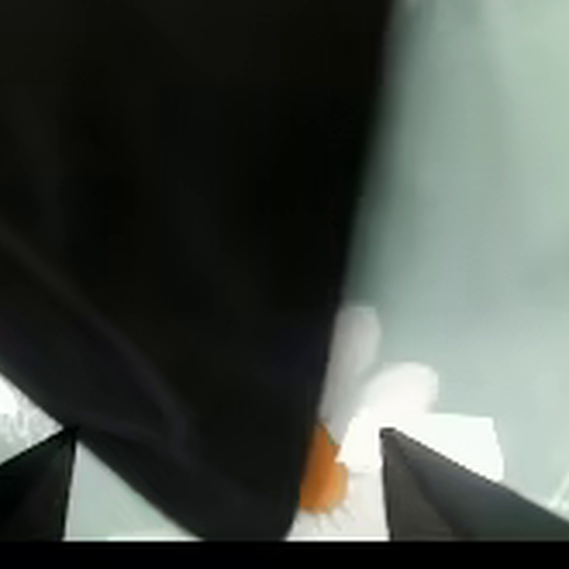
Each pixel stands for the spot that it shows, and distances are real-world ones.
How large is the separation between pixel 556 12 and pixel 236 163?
8.1 centimetres

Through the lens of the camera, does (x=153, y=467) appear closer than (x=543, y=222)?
No

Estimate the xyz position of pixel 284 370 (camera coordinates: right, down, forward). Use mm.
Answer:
(0, 24, 223)

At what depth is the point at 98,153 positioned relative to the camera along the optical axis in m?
0.214

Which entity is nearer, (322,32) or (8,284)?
(322,32)

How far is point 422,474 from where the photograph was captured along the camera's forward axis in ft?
0.552

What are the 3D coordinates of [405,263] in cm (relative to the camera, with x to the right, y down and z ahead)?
(2.8, -0.5, 18.4)

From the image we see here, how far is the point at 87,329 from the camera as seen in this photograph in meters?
0.250

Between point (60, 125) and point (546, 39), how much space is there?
0.429 ft

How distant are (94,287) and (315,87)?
10.0 cm

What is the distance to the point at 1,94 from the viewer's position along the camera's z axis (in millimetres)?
225

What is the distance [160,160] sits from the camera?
8.10 inches

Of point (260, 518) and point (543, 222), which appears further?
point (260, 518)

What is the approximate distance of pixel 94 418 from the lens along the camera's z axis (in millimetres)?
282

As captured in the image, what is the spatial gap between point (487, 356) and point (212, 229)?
76 millimetres

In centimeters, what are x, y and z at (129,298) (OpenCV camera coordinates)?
(-4.6, 0.4, 23.2)

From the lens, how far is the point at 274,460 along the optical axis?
0.246m

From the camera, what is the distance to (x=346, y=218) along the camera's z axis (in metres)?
0.188

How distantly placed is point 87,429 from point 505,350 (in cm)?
17.1

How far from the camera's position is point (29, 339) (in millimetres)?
277

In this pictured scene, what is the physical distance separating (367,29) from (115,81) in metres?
0.071
